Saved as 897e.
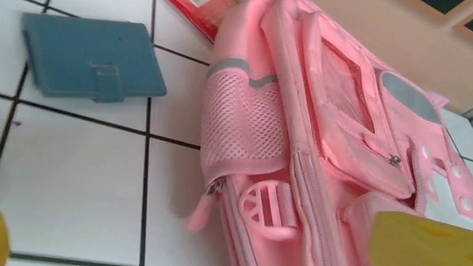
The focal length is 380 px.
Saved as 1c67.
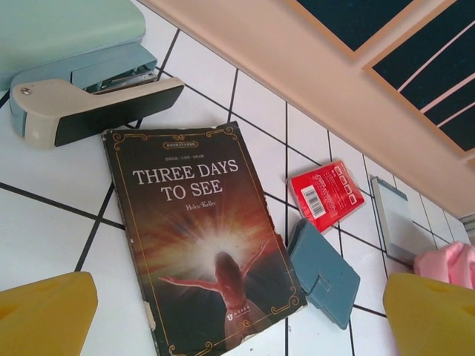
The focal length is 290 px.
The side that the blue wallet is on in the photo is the right.
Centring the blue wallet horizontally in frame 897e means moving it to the right.
